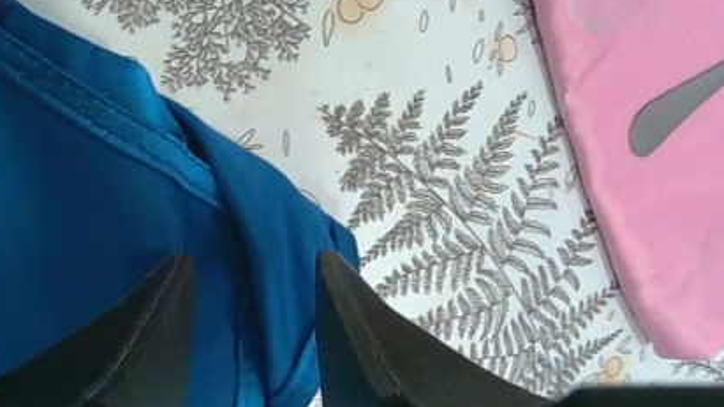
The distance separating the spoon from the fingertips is 17.6 centimetres.
